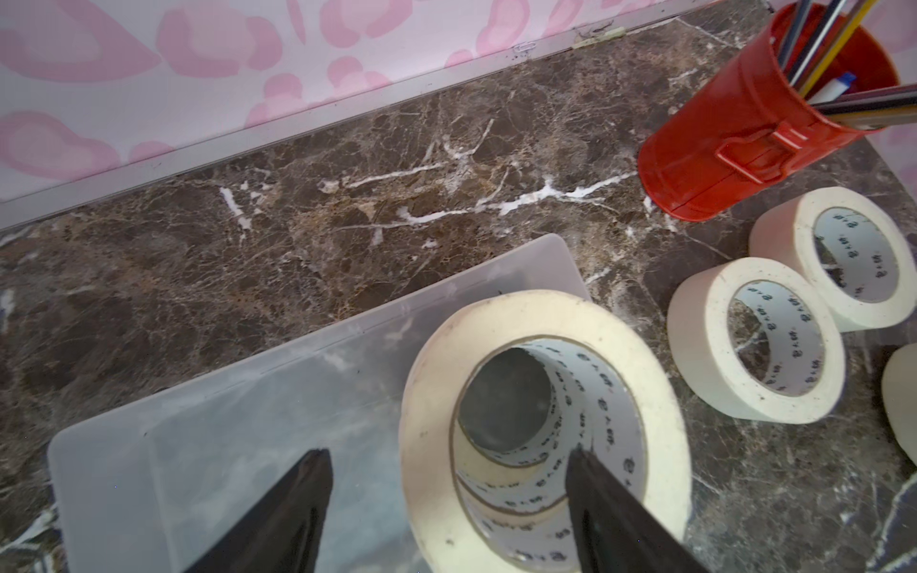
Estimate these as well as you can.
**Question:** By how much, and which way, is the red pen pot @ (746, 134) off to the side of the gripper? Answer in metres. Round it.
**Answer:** right 0.20

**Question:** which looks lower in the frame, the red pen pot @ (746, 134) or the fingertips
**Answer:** the fingertips

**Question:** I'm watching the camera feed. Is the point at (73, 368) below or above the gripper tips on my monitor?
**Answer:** above

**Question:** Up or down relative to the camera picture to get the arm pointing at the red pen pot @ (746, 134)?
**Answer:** up

